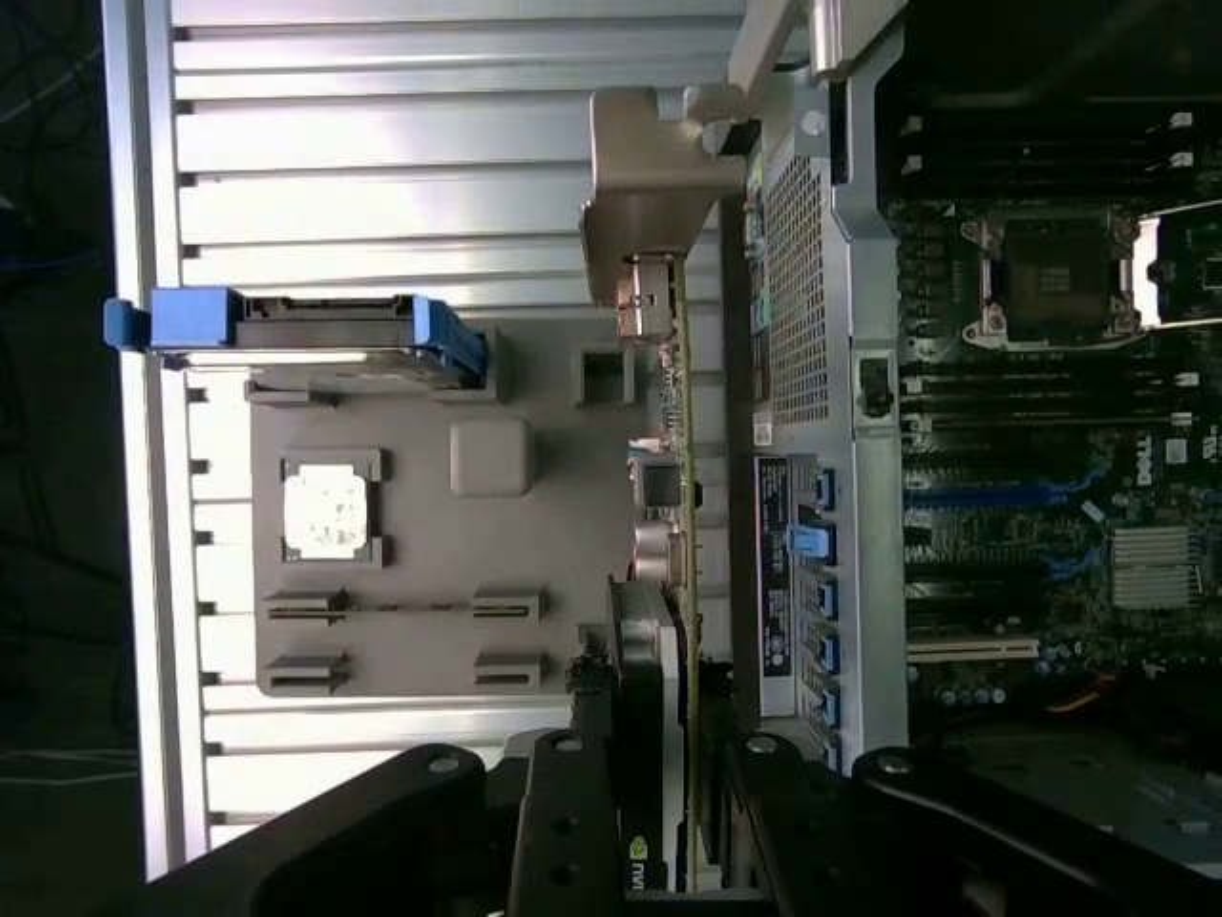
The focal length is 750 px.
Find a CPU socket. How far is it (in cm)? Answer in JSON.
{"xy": [1054, 268], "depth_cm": 40.1}
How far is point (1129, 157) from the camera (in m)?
0.399
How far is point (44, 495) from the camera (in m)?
1.256
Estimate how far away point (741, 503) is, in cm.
40.6
